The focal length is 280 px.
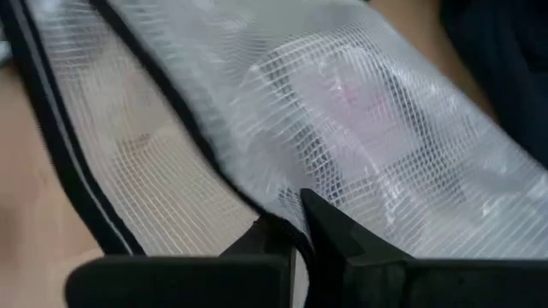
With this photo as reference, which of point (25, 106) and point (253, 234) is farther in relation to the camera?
point (25, 106)

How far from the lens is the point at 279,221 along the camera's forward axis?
0.074 metres

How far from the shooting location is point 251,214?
200 millimetres

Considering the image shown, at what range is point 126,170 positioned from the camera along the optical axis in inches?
8.01

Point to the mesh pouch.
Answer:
[343, 111]

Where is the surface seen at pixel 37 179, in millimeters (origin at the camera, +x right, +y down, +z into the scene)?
(-168, 17, 195)

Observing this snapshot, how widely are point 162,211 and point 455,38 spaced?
270 mm

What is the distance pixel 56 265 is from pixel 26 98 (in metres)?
0.128

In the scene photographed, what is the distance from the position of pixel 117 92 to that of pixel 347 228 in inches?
8.35

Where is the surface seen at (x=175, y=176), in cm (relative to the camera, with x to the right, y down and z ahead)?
(-7.2, 1.6, 20.4)

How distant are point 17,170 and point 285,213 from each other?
0.720ft

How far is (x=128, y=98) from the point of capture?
0.215 m

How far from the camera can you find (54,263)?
18.2 cm

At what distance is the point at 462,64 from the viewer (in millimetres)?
237

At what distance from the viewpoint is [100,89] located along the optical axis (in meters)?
0.214

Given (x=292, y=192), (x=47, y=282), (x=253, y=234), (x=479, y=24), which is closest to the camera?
(x=253, y=234)

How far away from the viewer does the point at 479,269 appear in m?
0.035

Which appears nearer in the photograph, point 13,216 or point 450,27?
point 13,216
